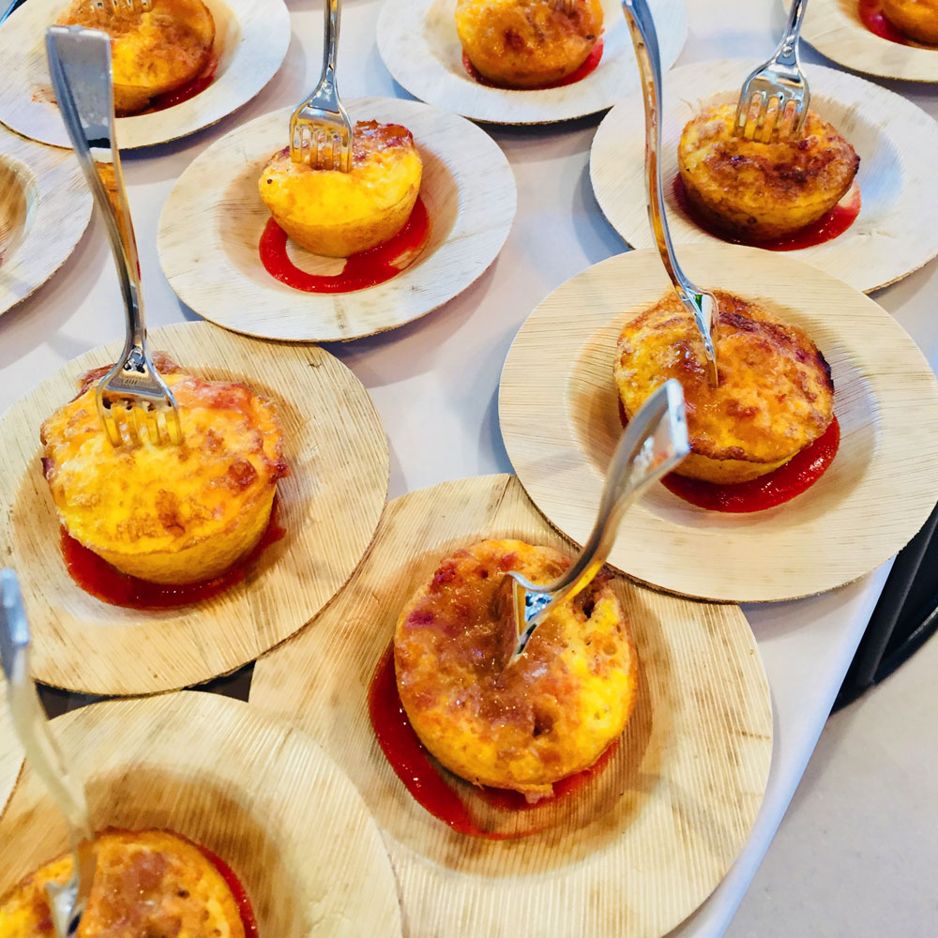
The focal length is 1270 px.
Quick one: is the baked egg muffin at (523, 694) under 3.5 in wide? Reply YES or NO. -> YES.
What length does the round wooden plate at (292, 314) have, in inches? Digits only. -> 4.4
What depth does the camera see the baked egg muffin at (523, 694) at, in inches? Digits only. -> 11.8
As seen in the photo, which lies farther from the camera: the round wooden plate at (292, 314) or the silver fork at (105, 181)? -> round wooden plate
